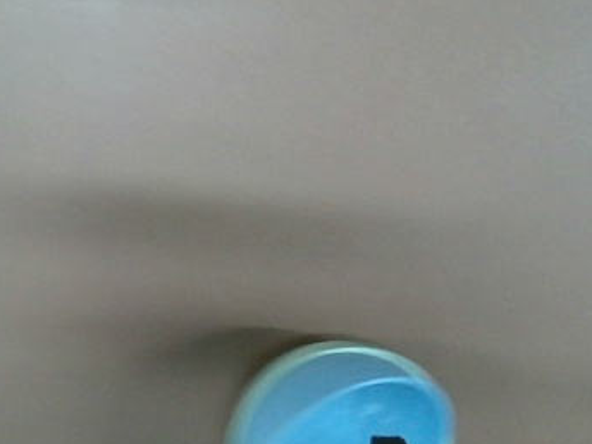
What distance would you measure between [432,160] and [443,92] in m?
0.044

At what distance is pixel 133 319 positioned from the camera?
417 millimetres

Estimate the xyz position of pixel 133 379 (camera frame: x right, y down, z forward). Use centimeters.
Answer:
(-10.5, 10.2, 42.5)

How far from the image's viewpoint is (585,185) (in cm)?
46.6

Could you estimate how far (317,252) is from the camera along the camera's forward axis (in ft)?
1.427

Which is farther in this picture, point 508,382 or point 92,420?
point 508,382

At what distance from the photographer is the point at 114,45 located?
14.97 inches

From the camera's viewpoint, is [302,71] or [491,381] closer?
[302,71]

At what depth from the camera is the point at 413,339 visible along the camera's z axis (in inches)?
18.21

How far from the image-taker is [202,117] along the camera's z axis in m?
0.401

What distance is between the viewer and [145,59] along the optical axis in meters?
0.386

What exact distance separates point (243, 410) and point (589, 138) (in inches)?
11.23

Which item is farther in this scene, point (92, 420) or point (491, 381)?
point (491, 381)

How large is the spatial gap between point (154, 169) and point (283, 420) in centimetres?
16.4

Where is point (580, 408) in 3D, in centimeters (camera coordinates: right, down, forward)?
(19.9, 13.1, 50.0)

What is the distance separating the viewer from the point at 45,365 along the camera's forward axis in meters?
0.410

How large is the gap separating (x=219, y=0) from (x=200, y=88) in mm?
53

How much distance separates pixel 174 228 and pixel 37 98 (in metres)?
0.114

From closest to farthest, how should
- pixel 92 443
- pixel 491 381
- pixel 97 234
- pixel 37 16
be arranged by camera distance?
1. pixel 37 16
2. pixel 97 234
3. pixel 92 443
4. pixel 491 381

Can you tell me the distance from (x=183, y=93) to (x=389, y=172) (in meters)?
0.141

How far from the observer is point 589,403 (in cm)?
50.0

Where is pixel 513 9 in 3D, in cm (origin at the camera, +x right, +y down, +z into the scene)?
(13.5, -13.4, 43.1)

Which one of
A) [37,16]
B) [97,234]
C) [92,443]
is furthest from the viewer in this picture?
[92,443]
